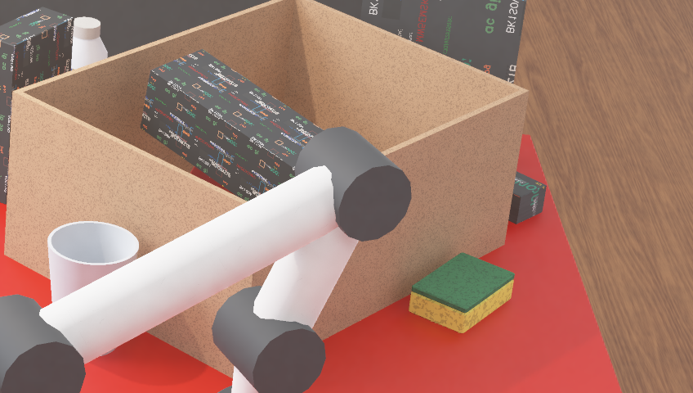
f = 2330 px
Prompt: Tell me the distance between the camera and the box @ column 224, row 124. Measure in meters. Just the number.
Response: 2.14

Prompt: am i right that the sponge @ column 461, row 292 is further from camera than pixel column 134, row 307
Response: Yes

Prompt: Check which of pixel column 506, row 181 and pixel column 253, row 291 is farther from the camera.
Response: pixel column 506, row 181

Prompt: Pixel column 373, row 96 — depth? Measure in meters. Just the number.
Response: 2.38

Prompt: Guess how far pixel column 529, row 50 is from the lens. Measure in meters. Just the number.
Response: 5.05

